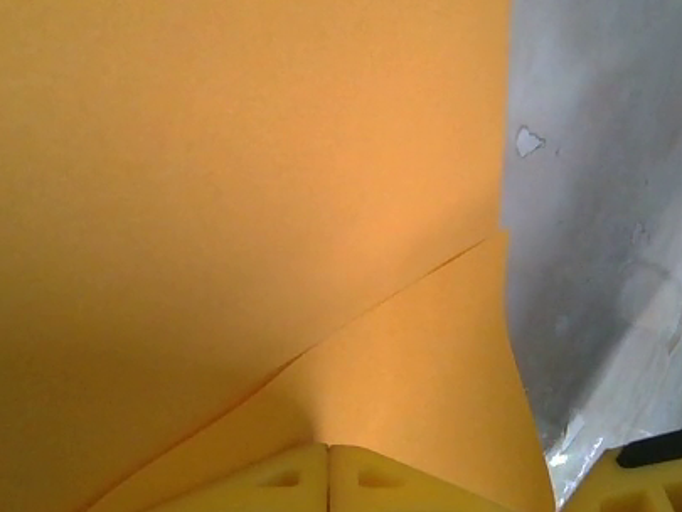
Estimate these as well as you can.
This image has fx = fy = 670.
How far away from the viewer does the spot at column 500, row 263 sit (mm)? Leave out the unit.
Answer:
122
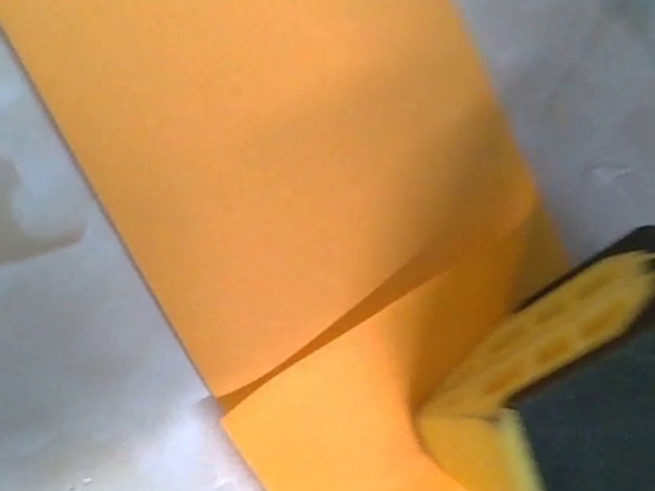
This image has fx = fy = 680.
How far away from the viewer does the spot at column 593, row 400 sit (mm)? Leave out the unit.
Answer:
116
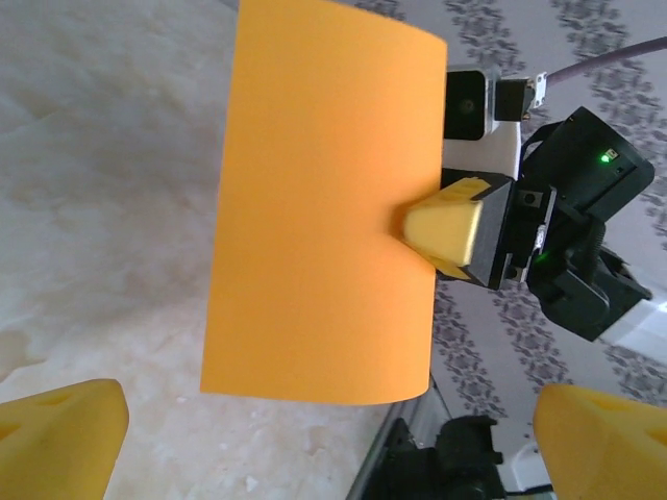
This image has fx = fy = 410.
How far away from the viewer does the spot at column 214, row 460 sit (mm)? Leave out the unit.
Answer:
325
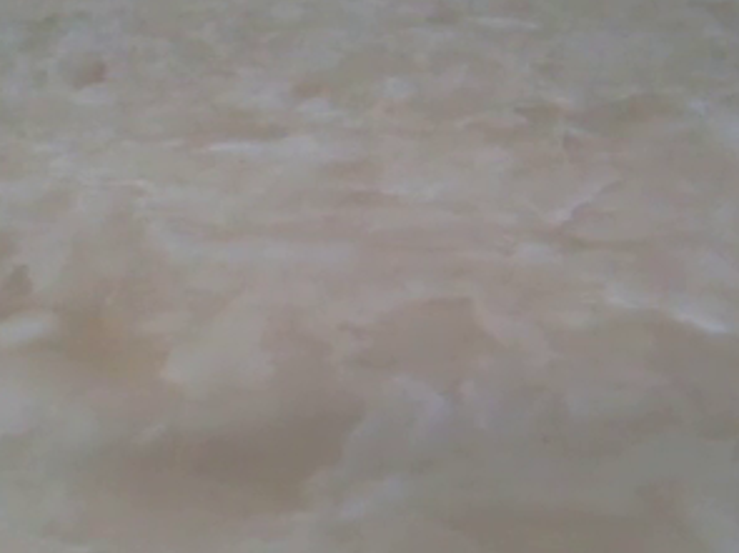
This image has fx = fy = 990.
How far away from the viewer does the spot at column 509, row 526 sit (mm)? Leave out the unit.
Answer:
206
